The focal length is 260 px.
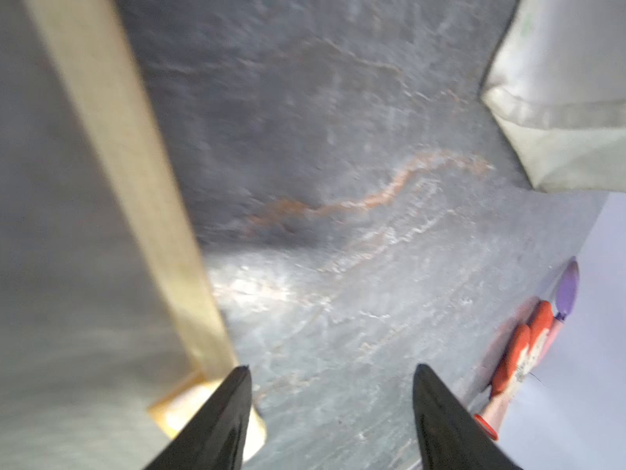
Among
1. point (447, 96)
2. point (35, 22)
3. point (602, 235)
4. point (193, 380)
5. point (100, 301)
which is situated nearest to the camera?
point (35, 22)

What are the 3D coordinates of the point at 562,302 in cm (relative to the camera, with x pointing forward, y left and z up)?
(45.5, -45.2, -11.5)

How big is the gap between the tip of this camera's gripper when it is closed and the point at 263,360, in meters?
0.038

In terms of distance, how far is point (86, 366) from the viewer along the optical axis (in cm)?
8.3

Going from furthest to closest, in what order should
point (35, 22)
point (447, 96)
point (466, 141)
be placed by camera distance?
point (466, 141), point (447, 96), point (35, 22)

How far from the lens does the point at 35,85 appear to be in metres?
0.058

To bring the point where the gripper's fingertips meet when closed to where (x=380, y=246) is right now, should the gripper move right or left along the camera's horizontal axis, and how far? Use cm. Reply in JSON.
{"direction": "right", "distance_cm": 3.2}

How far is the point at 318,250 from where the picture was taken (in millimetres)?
117

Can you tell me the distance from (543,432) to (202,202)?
0.855 meters

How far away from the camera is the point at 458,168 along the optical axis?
6.11 inches

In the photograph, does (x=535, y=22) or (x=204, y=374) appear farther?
(x=535, y=22)

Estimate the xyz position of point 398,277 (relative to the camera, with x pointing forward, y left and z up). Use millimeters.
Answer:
(159, -53, -24)

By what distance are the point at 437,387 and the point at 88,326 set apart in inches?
4.08

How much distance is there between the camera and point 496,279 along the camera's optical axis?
260 millimetres

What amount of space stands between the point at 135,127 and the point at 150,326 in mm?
57

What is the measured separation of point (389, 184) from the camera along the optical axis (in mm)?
127

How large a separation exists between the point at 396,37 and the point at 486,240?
17.9cm

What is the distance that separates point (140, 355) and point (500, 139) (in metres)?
0.225

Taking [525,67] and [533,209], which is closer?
[525,67]

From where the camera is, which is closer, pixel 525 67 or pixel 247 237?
pixel 247 237

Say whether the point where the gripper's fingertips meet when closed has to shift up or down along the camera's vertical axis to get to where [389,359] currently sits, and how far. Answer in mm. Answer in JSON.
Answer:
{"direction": "down", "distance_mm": 35}

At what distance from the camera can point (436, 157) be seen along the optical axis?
14.0 centimetres

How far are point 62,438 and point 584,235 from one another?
682 millimetres

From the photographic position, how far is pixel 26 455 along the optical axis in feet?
0.272

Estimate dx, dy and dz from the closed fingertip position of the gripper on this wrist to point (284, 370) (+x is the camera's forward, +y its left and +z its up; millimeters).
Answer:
(36, 18, -13)

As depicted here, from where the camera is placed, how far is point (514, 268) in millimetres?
283

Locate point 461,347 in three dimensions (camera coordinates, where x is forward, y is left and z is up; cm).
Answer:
(27.4, -15.9, -11.2)
